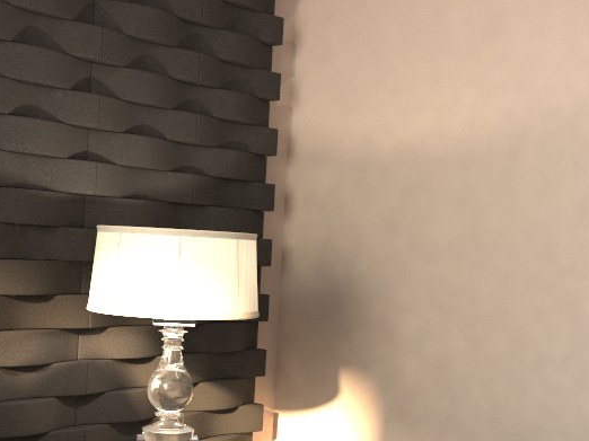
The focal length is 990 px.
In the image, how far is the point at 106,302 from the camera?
8.40 ft

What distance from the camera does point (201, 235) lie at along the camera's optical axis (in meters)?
2.54

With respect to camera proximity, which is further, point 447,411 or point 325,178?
point 325,178

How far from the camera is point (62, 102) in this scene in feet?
9.58

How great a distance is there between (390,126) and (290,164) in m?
0.48

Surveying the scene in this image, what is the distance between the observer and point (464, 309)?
10.6 feet

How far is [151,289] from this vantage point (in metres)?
2.51

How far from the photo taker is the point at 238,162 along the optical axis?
3.44m

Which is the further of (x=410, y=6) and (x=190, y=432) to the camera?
(x=410, y=6)

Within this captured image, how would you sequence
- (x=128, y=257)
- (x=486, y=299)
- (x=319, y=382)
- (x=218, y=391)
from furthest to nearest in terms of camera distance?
1. (x=319, y=382)
2. (x=218, y=391)
3. (x=486, y=299)
4. (x=128, y=257)

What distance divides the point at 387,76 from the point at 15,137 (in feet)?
4.36

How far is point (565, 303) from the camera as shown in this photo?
2.99 meters

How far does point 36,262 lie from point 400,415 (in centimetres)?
134

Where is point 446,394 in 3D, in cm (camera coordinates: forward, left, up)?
(326, -50, -58)

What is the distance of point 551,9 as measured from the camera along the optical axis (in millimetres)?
3086

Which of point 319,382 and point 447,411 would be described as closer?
point 447,411

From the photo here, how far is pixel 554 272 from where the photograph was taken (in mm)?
3024

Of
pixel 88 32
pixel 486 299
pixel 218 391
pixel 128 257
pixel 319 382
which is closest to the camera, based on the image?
pixel 128 257

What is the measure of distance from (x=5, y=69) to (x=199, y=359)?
3.76 ft

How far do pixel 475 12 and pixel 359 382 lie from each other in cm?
133

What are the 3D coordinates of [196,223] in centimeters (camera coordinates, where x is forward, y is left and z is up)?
(335, 33, -1)

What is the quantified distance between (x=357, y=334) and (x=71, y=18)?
1.44 meters

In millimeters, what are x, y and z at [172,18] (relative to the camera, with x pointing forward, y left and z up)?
(3219, 387, 641)
